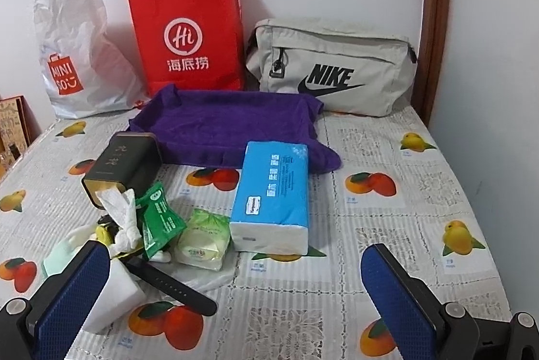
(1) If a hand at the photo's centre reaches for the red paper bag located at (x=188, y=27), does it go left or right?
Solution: left
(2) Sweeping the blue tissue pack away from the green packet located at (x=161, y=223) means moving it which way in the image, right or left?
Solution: right
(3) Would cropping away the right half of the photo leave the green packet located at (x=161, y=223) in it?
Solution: yes
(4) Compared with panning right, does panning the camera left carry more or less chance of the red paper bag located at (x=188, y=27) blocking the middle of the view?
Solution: more
